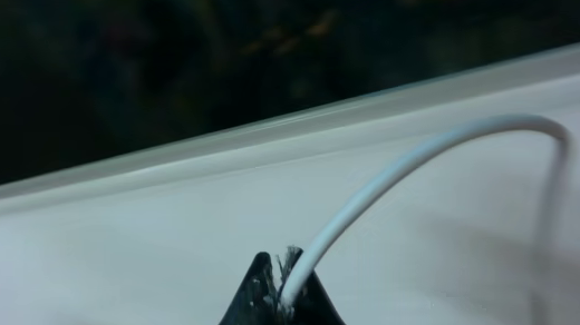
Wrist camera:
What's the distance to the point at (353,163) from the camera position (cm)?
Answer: roughly 34.5 centimetres
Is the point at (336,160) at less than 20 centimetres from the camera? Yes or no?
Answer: no
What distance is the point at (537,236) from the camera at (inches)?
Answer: roughly 14.0 inches
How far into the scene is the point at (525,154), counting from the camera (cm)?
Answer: roughly 31.3 centimetres
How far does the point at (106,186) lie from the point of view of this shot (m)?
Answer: roughly 0.427 metres
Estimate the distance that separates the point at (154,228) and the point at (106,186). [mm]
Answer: roughly 78 millimetres
